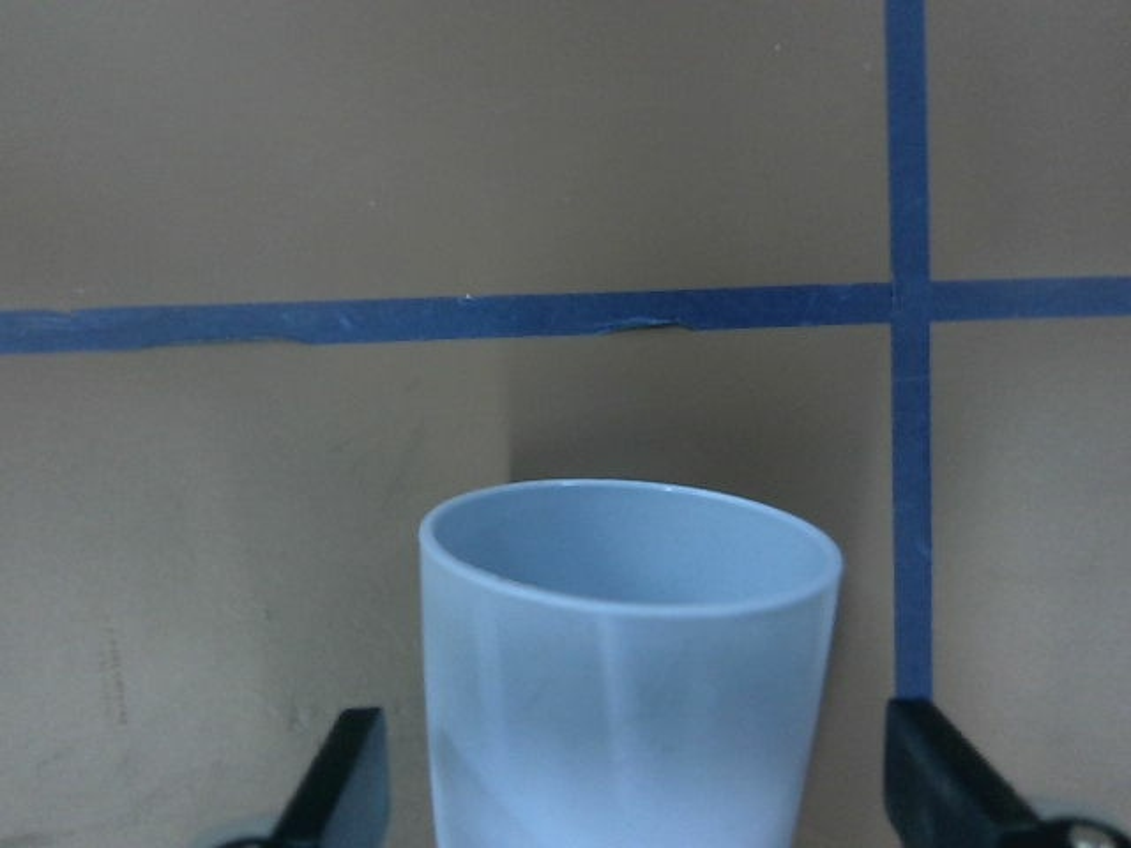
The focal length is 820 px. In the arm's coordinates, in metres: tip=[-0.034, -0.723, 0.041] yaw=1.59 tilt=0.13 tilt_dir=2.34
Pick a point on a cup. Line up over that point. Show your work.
Cup: pixel (626, 689)
Going straight down, the gripper lands at: (630, 722)
Gap right in the picture ≈ -0.003 m
Gap up in the picture ≈ 0.012 m
Picture right, in the arm's axes = (cos(yaw), sin(yaw)) = (cos(1.59), sin(1.59)) = (-0.019, 1.000)
Picture up, in the arm's axes = (-sin(yaw), cos(yaw)) = (-1.000, -0.019)
Move = gap right · picture right + gap up · picture up = -0.003 · (-0.019, 1.000) + 0.012 · (-1.000, -0.019) = (-0.012, -0.003) m
Goal = tip + move = (-0.034, -0.723) + (-0.012, -0.003) = (-0.046, -0.726) m
Distance to move = √((-0.012)² + (-0.003)²) = 0.012 m
Lined up before moving (within 0.02 m)? 0.012 < 0.02, so yes
